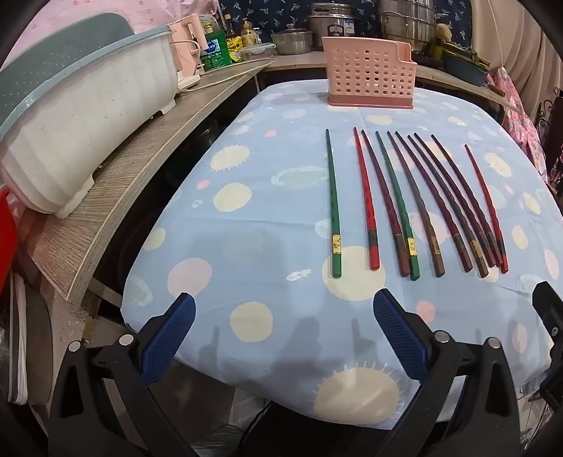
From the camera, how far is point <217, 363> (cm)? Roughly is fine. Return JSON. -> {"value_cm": 14}
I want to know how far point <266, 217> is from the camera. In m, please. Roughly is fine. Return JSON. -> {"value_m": 0.23}
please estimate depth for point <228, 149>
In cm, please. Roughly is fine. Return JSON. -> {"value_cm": 33}
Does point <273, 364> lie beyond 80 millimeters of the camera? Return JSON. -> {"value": true}
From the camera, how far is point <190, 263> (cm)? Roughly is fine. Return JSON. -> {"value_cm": 21}
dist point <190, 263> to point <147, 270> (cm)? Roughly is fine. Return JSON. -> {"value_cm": 6}
